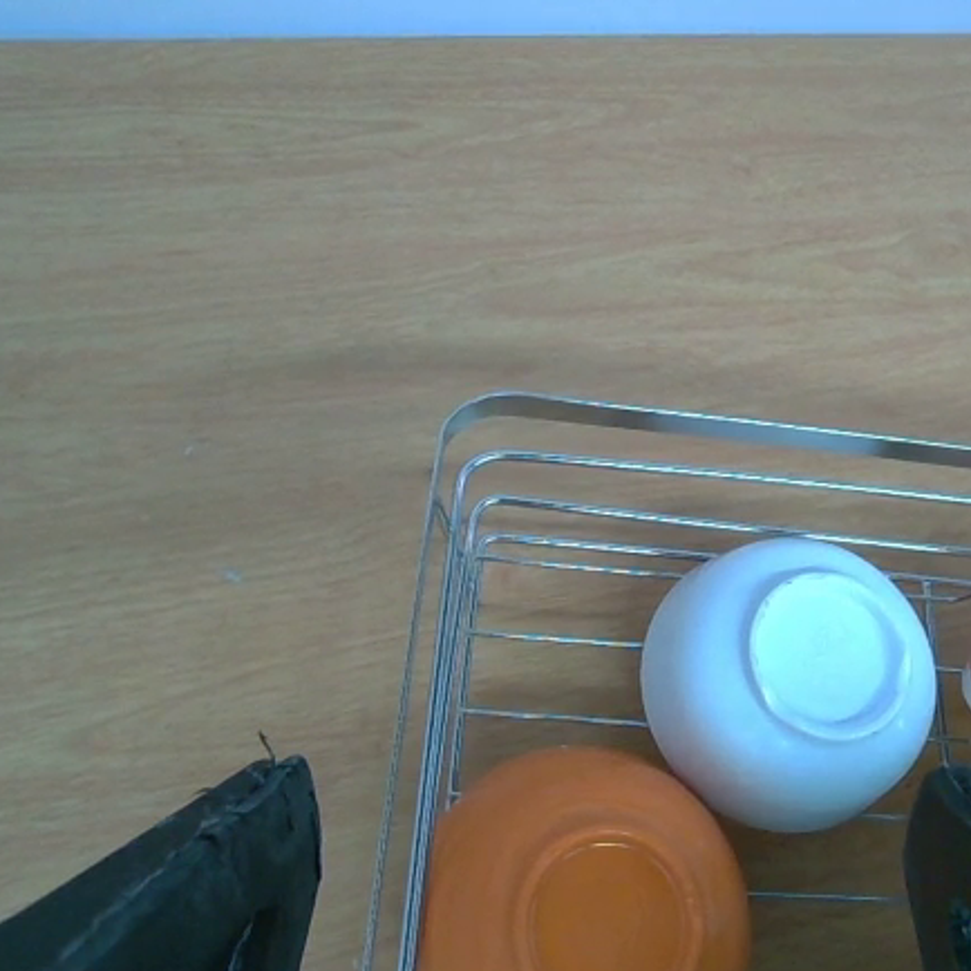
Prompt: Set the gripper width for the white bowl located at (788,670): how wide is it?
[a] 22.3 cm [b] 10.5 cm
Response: b

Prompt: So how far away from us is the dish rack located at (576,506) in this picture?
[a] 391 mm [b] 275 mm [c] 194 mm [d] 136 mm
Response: a

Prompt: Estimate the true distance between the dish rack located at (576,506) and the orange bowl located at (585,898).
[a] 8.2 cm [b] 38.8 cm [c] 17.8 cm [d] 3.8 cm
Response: c

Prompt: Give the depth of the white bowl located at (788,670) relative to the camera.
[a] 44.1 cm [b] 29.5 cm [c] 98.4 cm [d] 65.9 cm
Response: b

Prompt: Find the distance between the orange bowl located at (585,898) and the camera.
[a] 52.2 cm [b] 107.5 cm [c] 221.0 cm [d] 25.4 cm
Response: d

